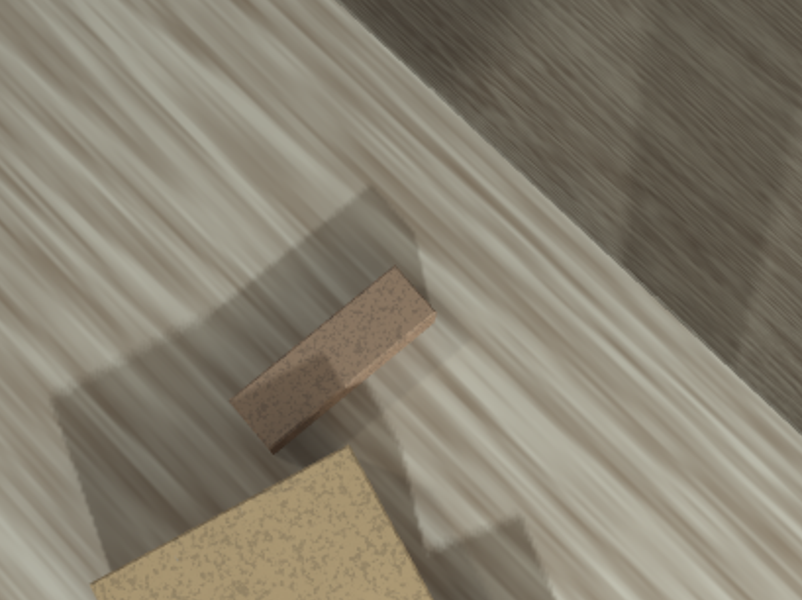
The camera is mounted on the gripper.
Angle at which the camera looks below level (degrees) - 75°
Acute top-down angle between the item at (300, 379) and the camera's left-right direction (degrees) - 40°
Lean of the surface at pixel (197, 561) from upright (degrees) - 90°
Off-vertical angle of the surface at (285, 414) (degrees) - 90°
